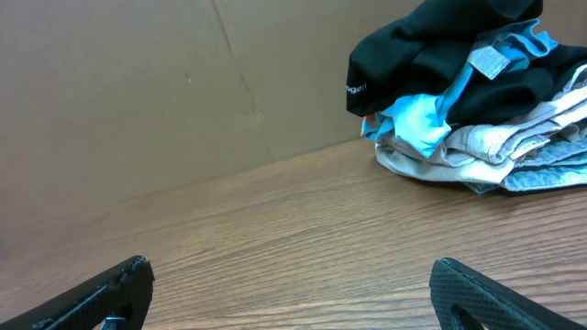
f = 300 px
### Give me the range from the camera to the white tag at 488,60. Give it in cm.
Roughly 34.8 centimetres.

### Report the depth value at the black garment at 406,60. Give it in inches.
Maybe 14.0 inches.

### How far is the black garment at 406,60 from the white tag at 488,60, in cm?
It's about 9.5 centimetres.

